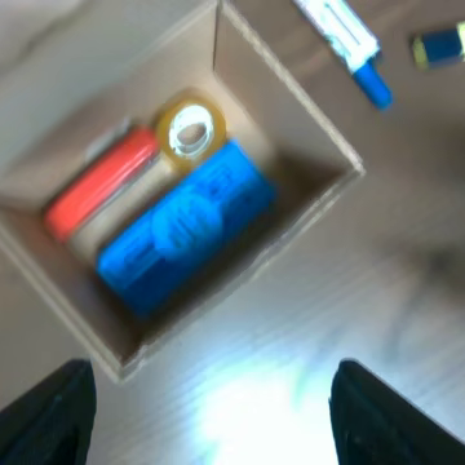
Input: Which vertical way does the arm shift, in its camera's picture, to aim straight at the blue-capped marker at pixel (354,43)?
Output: up
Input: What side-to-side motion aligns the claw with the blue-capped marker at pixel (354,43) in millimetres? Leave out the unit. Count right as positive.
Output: 117
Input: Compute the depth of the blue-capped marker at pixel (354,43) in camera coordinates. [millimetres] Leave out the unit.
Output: 339
